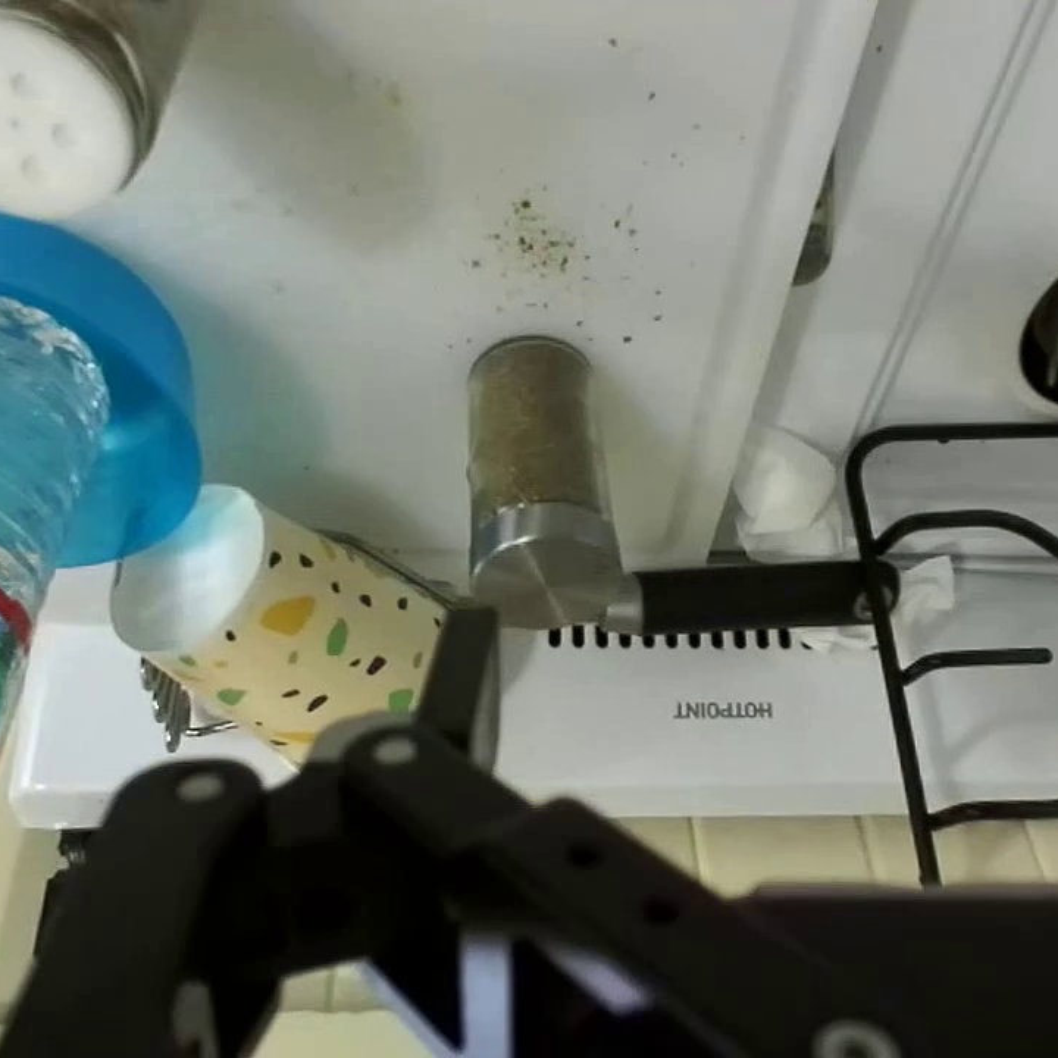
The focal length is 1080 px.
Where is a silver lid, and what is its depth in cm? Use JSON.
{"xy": [544, 548], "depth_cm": 30.7}
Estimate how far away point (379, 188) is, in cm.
31.3
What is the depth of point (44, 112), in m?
0.200
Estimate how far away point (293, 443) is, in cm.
38.6
